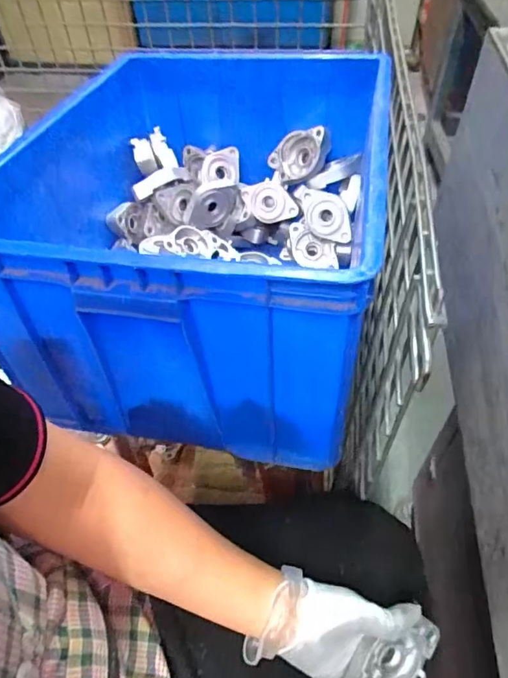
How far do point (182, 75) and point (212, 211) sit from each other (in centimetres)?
21.3

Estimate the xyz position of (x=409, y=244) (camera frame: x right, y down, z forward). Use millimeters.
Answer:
(148, -90, 464)

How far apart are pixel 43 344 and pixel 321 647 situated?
1.304 feet

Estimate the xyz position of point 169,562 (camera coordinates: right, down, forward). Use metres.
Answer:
(-0.069, 0.182, 0.388)

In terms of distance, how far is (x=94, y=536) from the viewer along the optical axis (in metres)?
0.367

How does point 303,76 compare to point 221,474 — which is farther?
point 221,474

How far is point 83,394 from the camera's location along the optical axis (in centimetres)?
55.9

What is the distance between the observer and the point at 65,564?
395 millimetres

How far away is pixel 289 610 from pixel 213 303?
0.273 meters

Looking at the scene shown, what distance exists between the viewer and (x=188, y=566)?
15.50 inches

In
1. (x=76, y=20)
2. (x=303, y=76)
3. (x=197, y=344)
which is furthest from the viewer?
(x=76, y=20)

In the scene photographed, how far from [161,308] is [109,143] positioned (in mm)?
441

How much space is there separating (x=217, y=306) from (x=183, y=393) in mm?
153

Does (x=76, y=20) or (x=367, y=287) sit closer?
(x=367, y=287)

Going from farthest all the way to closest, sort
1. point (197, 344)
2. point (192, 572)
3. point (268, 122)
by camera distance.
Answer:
point (268, 122) → point (197, 344) → point (192, 572)

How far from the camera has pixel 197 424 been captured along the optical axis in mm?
559

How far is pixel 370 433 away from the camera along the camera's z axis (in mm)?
552

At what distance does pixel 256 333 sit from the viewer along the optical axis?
42.2cm

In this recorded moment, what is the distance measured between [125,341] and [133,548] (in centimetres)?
18.5

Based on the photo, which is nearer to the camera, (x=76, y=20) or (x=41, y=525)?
(x=41, y=525)

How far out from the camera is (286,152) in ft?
2.589

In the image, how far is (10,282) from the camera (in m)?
0.440

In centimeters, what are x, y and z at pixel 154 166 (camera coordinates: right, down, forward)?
(-15.8, -27.1, 76.3)
